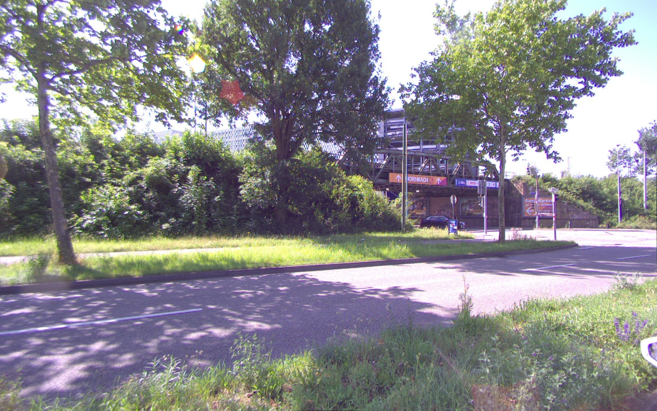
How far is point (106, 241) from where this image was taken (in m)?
14.6

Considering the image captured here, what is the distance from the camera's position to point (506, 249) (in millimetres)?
14589

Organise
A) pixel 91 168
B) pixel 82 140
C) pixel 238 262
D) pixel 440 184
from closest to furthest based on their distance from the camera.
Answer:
pixel 238 262 < pixel 91 168 < pixel 82 140 < pixel 440 184

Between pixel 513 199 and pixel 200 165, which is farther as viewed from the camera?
pixel 513 199

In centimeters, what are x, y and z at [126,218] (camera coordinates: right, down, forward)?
(-1136, 55, 1875)

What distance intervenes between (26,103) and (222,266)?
344 inches

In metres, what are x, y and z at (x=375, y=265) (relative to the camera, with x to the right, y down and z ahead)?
(1.38, 1.73, 10.46)

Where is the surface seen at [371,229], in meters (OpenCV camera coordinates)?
(2.98, 1.56, 24.86)

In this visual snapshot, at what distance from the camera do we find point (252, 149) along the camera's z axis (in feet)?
72.3

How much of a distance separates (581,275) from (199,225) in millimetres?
18721

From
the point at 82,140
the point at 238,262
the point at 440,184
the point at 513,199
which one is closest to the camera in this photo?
the point at 238,262

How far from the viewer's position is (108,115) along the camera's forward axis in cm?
1171

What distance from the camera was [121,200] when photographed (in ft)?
62.6

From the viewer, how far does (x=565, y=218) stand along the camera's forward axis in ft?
124

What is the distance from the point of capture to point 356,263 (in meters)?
10.8

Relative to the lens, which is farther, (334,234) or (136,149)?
(136,149)

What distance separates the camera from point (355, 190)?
27.5 meters

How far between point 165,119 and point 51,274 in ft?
17.9

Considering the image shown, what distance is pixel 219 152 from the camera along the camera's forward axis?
24.2 metres

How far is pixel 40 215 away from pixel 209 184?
9.22m

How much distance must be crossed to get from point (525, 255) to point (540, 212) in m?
38.6

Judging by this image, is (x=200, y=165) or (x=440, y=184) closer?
(x=200, y=165)

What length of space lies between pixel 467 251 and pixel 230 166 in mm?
18188
